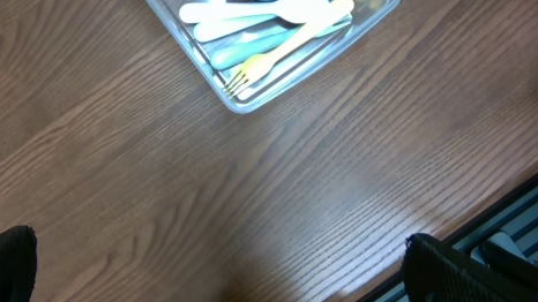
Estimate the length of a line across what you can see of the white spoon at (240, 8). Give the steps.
Real span ~ 15.8 cm
Opposite edges: (180, 8), (327, 8)
Apparent span = 327 - 180 = 147 px
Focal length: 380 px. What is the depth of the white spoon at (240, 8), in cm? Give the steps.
Distance from the camera = focal length * real span / apparent span = 380 * 15.8 / 147 = 40.8 cm
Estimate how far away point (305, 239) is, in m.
0.418
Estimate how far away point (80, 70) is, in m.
0.434
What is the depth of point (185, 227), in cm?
42.6
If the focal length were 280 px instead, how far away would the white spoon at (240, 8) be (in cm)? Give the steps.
Distance from the camera = focal length * real span / apparent span = 280 * 15.8 / 147 = 30.1 cm
